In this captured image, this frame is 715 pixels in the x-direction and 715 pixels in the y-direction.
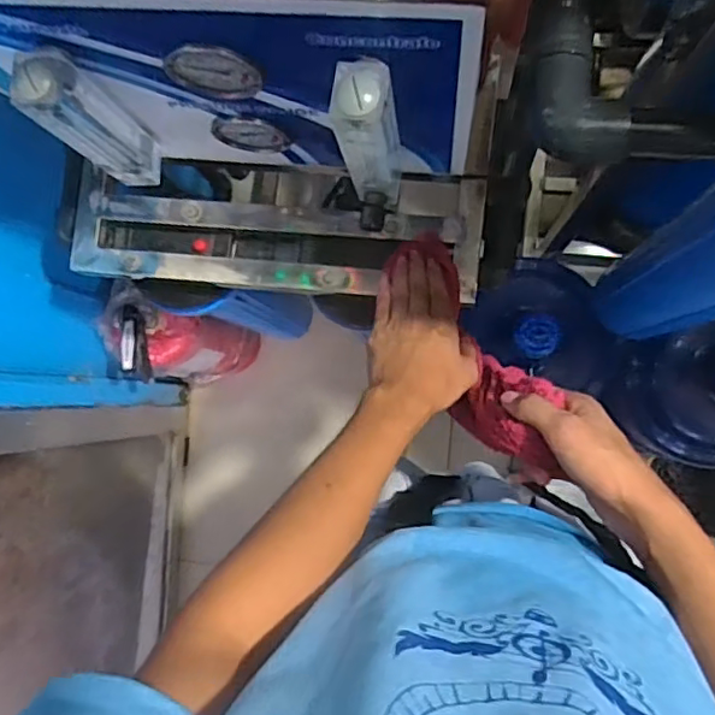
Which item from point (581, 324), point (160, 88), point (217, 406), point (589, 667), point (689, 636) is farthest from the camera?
point (217, 406)

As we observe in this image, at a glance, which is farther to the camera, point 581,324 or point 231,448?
point 231,448

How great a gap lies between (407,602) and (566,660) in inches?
3.10

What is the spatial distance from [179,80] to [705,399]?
83.0cm

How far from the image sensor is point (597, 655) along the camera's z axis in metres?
0.329

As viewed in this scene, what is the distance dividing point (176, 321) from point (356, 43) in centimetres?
62.5

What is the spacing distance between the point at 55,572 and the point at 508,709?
4.523 ft

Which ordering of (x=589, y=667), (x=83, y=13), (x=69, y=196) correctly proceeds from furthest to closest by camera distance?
(x=69, y=196)
(x=83, y=13)
(x=589, y=667)

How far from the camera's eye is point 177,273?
665 mm

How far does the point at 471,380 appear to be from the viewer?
558 millimetres

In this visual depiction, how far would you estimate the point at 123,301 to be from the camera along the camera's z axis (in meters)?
0.963

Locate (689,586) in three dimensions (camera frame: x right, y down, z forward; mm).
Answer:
(194, 134, 397)

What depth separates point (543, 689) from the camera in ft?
0.972

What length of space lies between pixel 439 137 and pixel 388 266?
4.76 inches

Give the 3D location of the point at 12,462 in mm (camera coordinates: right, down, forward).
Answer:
(-765, 234, 1475)

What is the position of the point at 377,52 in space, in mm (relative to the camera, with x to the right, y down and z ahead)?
(12, -191, 423)

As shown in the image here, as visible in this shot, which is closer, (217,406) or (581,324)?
(581,324)

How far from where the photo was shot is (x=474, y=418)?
1.773 ft

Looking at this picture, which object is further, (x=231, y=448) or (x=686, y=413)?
(x=231, y=448)

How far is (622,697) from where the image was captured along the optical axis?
316 millimetres

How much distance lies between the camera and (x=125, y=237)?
69.0cm

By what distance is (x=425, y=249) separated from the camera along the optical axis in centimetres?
62.9

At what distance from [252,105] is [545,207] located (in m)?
0.865
